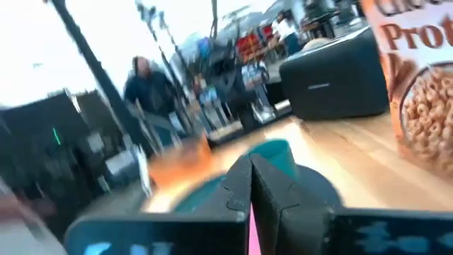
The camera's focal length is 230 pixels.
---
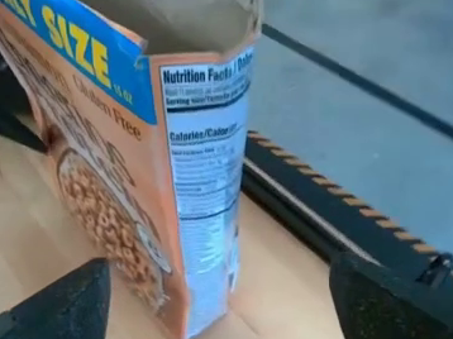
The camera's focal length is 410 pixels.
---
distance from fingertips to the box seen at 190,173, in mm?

The box seen at 190,173 sits 62 mm from the gripper's fingertips.

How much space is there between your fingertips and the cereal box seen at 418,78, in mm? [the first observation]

The cereal box seen at 418,78 lies roughly 286 mm from the fingertips.

